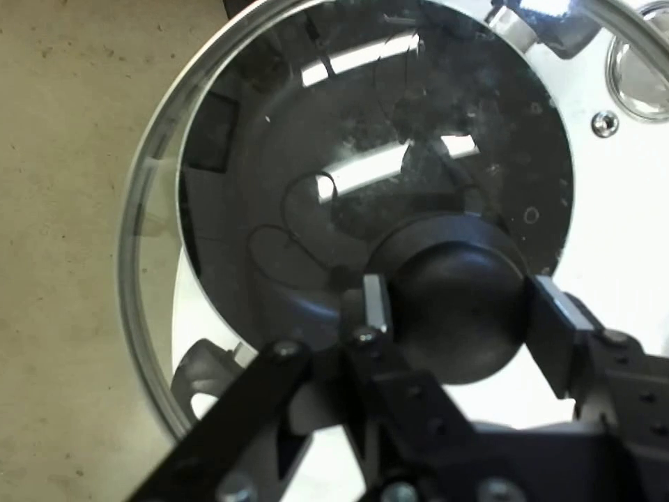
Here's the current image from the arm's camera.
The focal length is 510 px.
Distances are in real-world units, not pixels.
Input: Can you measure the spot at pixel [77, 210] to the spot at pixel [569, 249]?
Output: In the real scene, the spot at pixel [77, 210] and the spot at pixel [569, 249] are separated by 1072 mm, point to point.
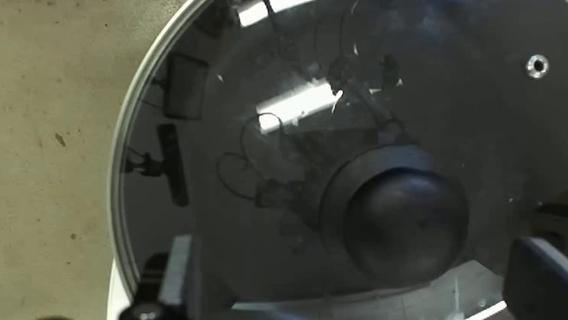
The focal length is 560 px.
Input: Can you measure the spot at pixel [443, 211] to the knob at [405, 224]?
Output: In the real scene, the spot at pixel [443, 211] and the knob at [405, 224] are separated by 14 mm, point to point.
